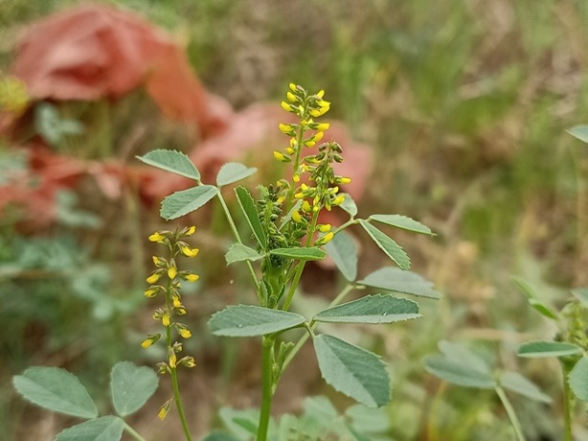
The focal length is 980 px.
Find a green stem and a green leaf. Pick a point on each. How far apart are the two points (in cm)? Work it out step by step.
Green stem: at (240, 242), depth ≈ 19.5 cm
Green leaf: at (372, 311), depth ≈ 19.2 cm
Offset across the image ≈ 2.9 cm
Depth offset = 19.5 - 19.2 = 0.3 cm
Distance = √(offset across the image² + depth offset²) = √(2.9² + 0.3²) = 2.9 cm
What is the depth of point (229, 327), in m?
0.18
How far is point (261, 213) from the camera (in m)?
0.20
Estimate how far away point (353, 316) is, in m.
0.19
